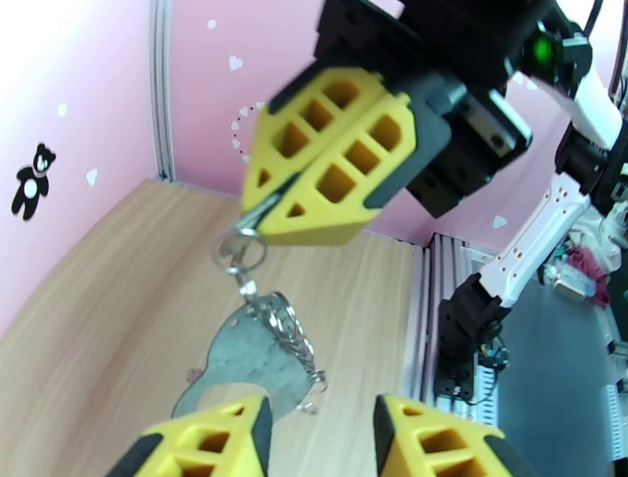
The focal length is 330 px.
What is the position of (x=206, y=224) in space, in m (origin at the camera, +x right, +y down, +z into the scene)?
(-0.244, -0.044, 0.668)

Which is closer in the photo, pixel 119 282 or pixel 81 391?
pixel 81 391

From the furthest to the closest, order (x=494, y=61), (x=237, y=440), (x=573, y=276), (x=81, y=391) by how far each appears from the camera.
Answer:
1. (x=573, y=276)
2. (x=81, y=391)
3. (x=494, y=61)
4. (x=237, y=440)

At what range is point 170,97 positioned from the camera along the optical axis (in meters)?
0.721

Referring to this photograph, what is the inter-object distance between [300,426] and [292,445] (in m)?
0.030

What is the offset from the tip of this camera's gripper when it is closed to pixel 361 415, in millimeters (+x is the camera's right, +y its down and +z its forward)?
(51, 183, 314)

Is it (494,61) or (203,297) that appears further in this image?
(203,297)

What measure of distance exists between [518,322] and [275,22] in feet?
2.592

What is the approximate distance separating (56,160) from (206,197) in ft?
1.263

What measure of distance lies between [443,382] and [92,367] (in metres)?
0.544

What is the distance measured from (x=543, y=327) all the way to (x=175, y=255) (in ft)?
2.498

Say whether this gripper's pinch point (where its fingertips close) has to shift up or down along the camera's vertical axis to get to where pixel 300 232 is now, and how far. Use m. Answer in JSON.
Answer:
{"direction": "up", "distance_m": 0.052}

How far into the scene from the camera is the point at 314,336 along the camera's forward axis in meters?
0.496

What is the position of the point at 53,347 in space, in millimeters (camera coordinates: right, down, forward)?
(-453, 172, 383)

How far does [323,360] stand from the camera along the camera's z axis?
466 mm

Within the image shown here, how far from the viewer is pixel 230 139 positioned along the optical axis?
0.755 metres

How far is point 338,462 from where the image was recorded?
34.9cm

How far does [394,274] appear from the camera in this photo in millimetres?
623

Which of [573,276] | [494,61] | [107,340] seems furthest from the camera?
[573,276]

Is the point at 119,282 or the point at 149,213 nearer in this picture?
the point at 119,282

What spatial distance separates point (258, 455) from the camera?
0.252ft

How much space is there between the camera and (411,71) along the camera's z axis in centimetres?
10.0

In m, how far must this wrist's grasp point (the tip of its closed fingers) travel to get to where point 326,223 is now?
0.055

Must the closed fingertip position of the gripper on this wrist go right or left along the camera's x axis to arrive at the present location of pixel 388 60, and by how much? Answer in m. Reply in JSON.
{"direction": "right", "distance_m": 0.022}

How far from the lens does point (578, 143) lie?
1.001 ft

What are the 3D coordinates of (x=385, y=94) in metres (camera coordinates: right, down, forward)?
(0.021, -0.049, 0.098)

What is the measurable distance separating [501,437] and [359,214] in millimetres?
75
